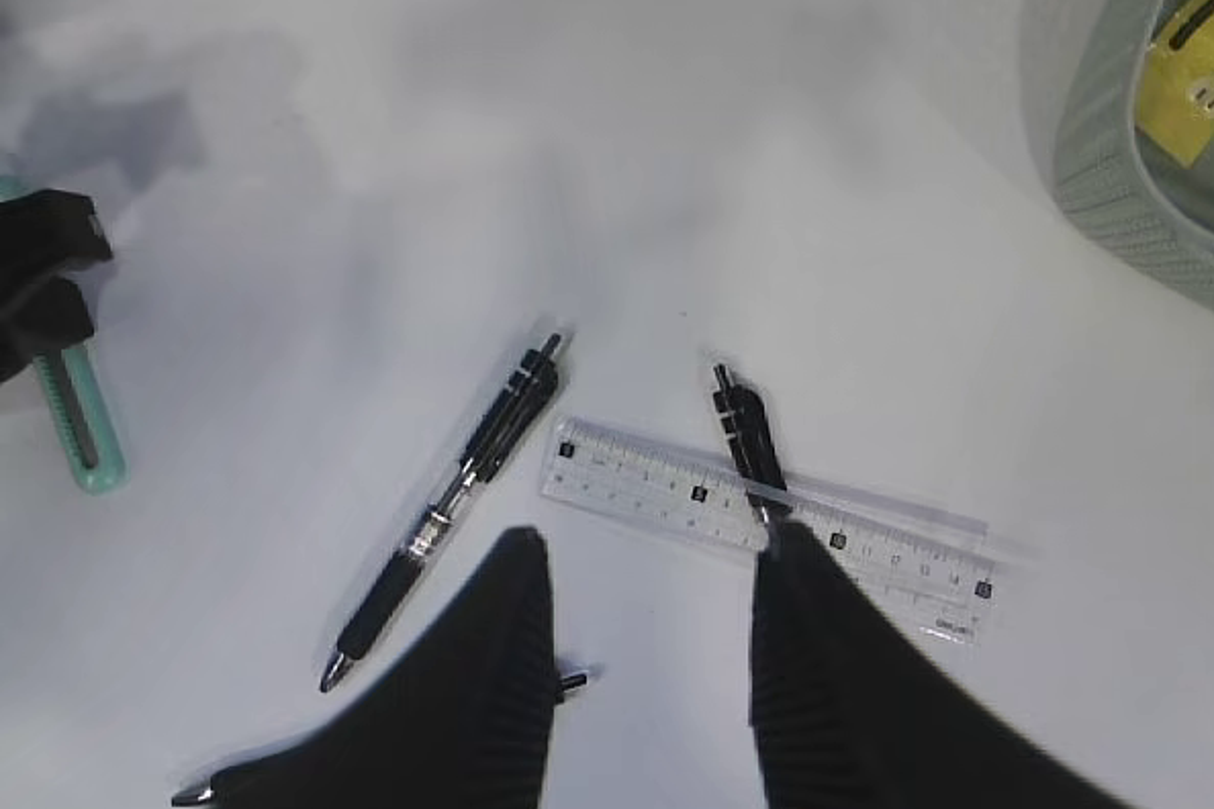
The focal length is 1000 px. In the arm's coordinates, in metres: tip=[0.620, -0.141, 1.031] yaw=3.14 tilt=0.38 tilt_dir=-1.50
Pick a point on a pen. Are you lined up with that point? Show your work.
Pen: at (534, 381)
Going straight down, the gripper lands at: (656, 382)
Error right in the image ≈ -0.042 m
Error up in the image ≈ 0.001 m
Image right, in the arm's axes = (cos(yaw), sin(yaw)) = (cos(3.14), sin(3.14)) = (-1.000, 0.002)
Image up, in the arm's axes = (-sin(yaw), cos(yaw)) = (-0.002, -1.000)
Move = error right · image right + error up · image up = -0.042 · (-1.000, 0.002) + 0.001 · (-0.002, -1.000) = (0.042, -0.001) m
Goal = tip + move = (0.620, -0.141) + (0.042, -0.001) = (0.662, -0.142) m
Length of the move = √(0.042² + (-0.001)²) = 0.042 m
Lined up (within 0.02 m)? 0.042 ≥ 0.02, so no
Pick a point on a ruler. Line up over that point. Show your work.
Ruler: at (920, 560)
Going straight down, the gripper lands at: (656, 382)
Error right in the image ≈ 0.092 m
Error up in the image ≈ -0.063 m
Image right, in the arm's axes = (cos(yaw), sin(yaw)) = (cos(3.14), sin(3.14)) = (-1.000, 0.002)
Image up, in the arm's axes = (-sin(yaw), cos(yaw)) = (-0.002, -1.000)
Move = error right · image right + error up · image up = 0.092 · (-1.000, 0.002) + (-0.063) · (-0.002, -1.000) = (-0.092, 0.063) m
Goal = tip + move = (0.620, -0.141) + (-0.092, 0.063) = (0.528, -0.078) m
Length of the move = √((-0.092)² + 0.063²) = 0.112 m
Lined up to begin with (within 0.02 m)? 0.112 ≥ 0.02, so no
